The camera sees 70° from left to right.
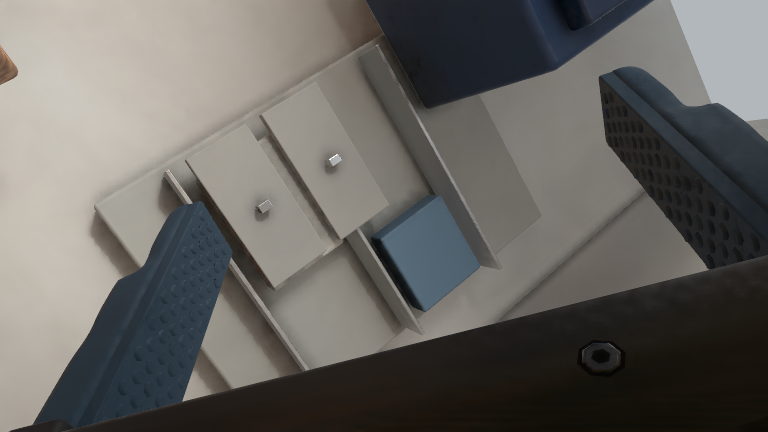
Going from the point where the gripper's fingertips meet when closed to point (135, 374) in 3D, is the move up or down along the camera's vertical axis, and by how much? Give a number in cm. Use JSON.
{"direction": "down", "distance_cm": 4.4}

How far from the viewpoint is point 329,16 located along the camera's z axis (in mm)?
1602

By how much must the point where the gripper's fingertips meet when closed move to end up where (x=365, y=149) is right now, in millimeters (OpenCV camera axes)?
(-56, -174, 1380)

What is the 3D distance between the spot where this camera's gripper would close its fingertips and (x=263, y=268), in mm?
1181

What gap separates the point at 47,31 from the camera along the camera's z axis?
4.339 feet

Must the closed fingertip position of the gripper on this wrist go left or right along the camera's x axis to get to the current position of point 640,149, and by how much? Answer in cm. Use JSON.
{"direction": "right", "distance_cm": 5.3}

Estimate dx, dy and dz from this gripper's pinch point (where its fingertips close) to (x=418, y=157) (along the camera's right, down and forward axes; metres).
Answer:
(0.095, -0.155, 1.417)

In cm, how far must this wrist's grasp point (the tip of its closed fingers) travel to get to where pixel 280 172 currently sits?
121.7

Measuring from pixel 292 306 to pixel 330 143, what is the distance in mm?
450

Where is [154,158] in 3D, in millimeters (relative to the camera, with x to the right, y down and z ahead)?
(-597, -150, 1427)

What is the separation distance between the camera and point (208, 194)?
4.080 feet

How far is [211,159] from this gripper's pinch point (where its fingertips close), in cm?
115.7

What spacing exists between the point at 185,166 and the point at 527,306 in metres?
1.176

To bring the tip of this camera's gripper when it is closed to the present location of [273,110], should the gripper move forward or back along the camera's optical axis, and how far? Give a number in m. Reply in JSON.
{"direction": "forward", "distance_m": 1.134}

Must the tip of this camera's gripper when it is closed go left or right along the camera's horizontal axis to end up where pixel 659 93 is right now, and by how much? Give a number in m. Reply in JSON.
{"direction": "right", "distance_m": 0.056}

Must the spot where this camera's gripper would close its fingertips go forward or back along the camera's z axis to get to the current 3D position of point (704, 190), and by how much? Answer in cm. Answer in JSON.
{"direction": "back", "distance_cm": 5.7}

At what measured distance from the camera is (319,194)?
1338 mm

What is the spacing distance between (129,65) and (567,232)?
1505 millimetres

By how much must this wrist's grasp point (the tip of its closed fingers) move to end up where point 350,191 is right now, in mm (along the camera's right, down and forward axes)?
(-88, -49, 1218)

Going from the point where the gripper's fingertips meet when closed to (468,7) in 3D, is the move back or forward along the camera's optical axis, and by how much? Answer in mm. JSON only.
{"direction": "forward", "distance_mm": 1030}
